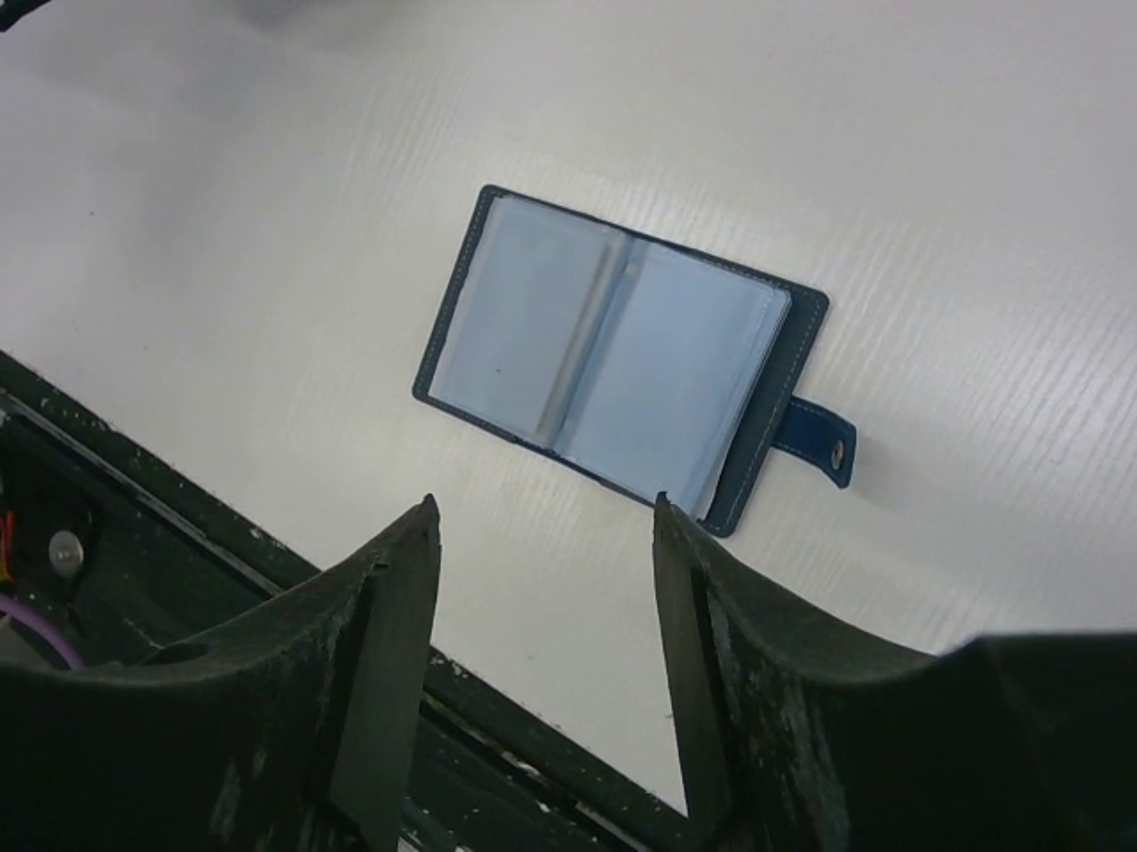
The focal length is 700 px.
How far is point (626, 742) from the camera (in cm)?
30.1
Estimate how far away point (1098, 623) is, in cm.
23.8
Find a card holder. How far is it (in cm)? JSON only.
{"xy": [633, 355], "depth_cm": 28.4}
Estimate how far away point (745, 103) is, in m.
0.275
